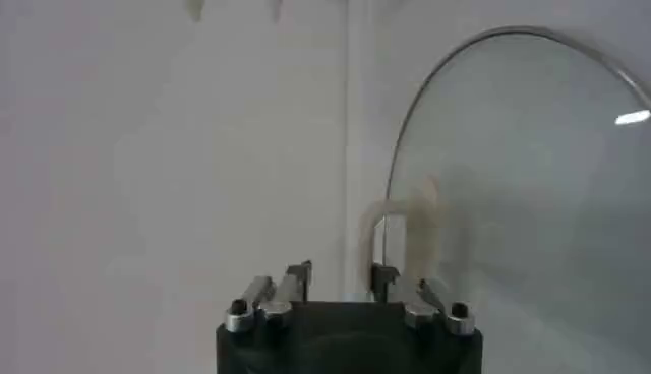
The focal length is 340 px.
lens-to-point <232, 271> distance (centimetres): 57.8
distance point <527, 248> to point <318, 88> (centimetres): 45.1
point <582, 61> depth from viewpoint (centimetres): 14.9
